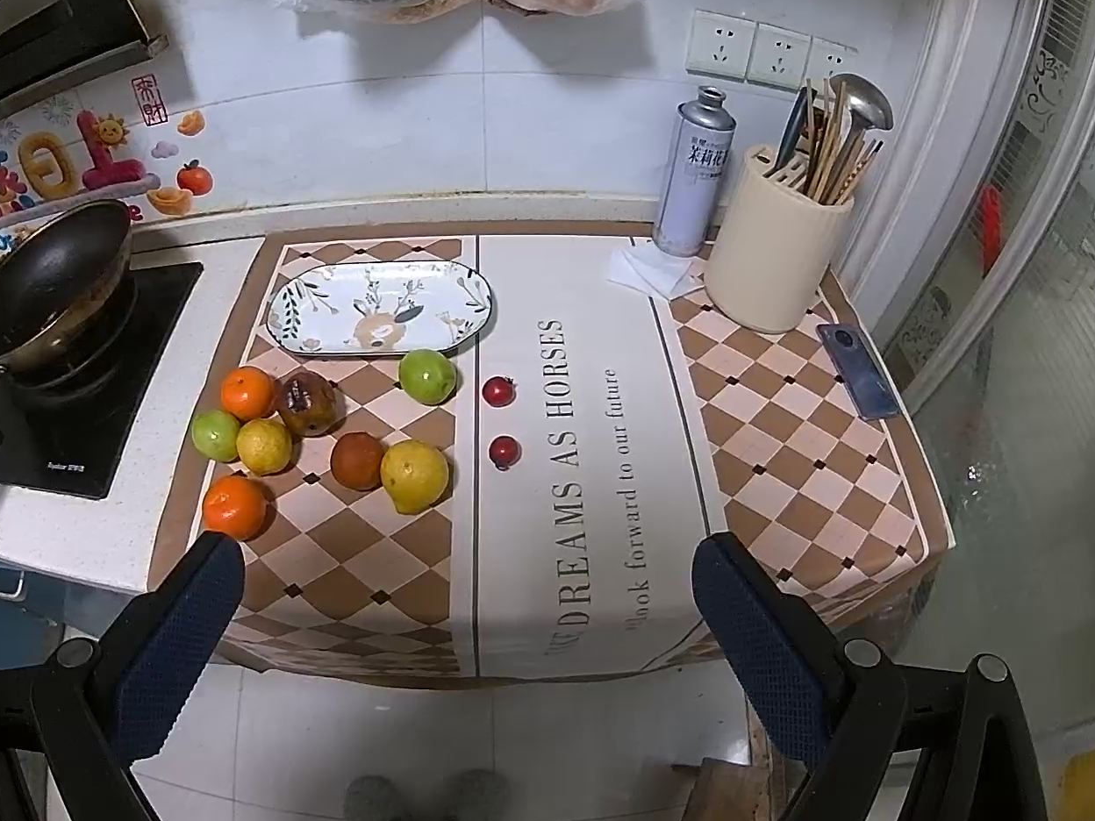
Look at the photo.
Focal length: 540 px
<question>Say which is more distant from the camera: the cream utensil holder or the spray can.</question>
<answer>The spray can.</answer>
<question>Distance between the spray can at [693, 185] and the phone at [858, 371] please</question>
<answer>0.331 m.</answer>
<question>What's the overall length of the empty oval patterned plate?</question>
<answer>0.283 m.</answer>
